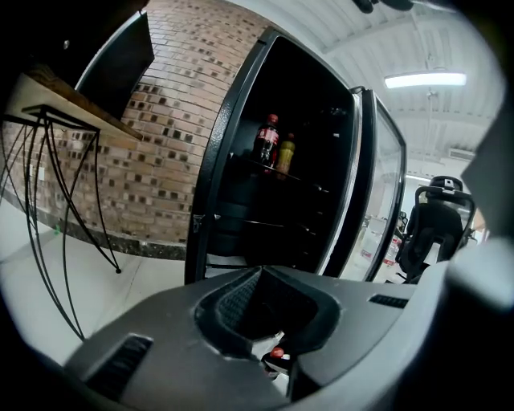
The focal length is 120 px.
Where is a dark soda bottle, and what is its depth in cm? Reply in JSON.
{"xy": [267, 140], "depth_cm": 30.2}
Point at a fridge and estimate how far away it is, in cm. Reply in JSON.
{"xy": [303, 218], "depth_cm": 42.5}
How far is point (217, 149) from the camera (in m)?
0.177
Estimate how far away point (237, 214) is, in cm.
52.4
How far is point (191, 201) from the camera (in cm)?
72.1
